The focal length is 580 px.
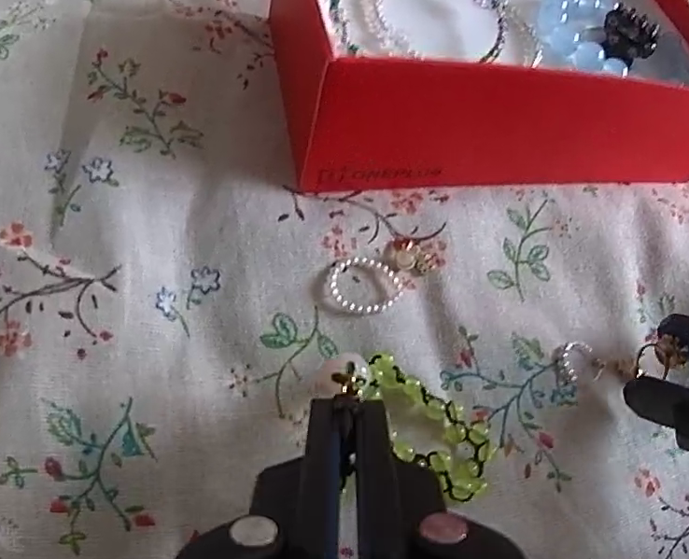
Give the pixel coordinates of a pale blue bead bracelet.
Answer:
(576, 31)

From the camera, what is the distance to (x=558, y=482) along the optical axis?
15.6 cm

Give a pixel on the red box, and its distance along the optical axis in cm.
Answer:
(517,125), 17.0 cm

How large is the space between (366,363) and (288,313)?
27mm

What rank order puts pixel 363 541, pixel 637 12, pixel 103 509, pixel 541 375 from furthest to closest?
1. pixel 637 12
2. pixel 541 375
3. pixel 103 509
4. pixel 363 541

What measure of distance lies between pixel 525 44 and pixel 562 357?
0.111m

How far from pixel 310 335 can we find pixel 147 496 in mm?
64

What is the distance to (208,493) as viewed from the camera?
136mm

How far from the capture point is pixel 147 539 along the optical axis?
0.414 feet

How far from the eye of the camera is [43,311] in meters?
0.145

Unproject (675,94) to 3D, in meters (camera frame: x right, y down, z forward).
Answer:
(0.114, -0.063, 0.167)

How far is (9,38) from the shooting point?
0.181 metres

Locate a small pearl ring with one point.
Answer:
(358, 284)

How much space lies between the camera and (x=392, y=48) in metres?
0.171

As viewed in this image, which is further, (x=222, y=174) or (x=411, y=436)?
(x=222, y=174)

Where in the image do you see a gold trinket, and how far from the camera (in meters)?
[405,254], 0.179 meters

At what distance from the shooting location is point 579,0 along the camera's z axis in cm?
20.1

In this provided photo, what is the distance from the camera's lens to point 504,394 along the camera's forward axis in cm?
16.9

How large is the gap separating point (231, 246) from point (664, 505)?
16.3 cm

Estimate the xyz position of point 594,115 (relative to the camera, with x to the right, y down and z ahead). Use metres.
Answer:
(0.082, -0.054, 0.171)

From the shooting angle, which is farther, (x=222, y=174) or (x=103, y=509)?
(x=222, y=174)
